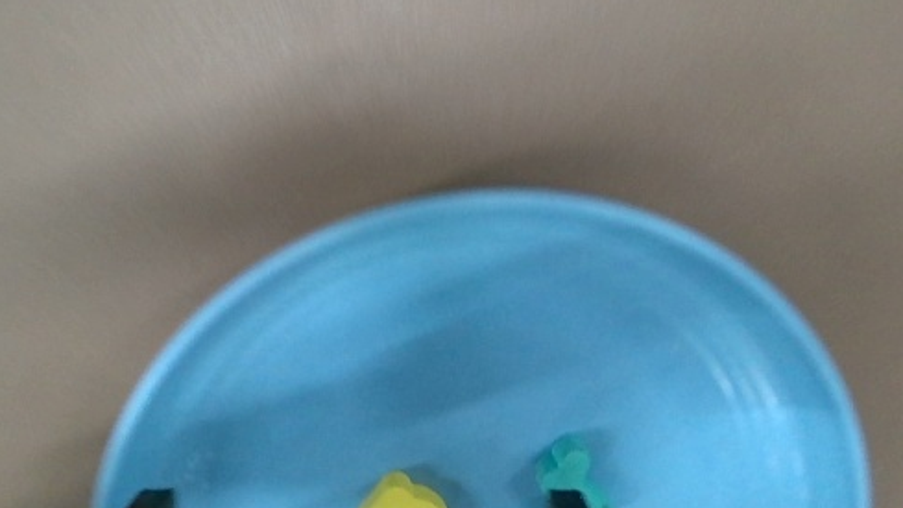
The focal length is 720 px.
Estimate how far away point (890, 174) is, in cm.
19.0
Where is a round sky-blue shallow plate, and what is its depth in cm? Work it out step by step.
Location: (368, 327)
Opposite edges: (113, 434), (859, 434)
Apparent size = 859 - 113 = 746 px
Actual size ≈ 18.1 cm
Depth = focal length * actual size / apparent size = 720 * 18.1 / 746 = 17.5 cm
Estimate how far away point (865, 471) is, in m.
0.18
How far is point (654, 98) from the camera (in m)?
0.18
